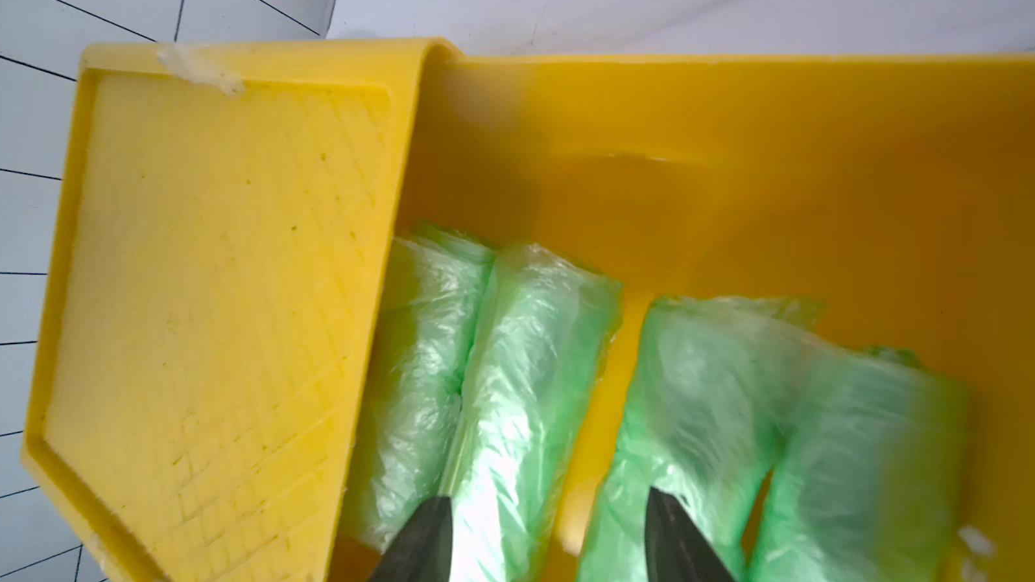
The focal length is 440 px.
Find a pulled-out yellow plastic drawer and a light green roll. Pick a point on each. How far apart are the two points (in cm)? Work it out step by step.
Pulled-out yellow plastic drawer: pixel (218, 454), depth ≈ 13.7 cm
Light green roll: pixel (439, 267), depth ≈ 13.3 cm
Offset across the image ≈ 8.9 cm
Depth offset = 13.7 − 13.3 = 0.4 cm
Straight-line distance = √(offset across the image² + depth offset²) = √(8.9² + 0.4²) = 8.9 cm
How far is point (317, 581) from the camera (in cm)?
11.2
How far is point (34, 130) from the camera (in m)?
0.36
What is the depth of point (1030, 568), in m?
0.08
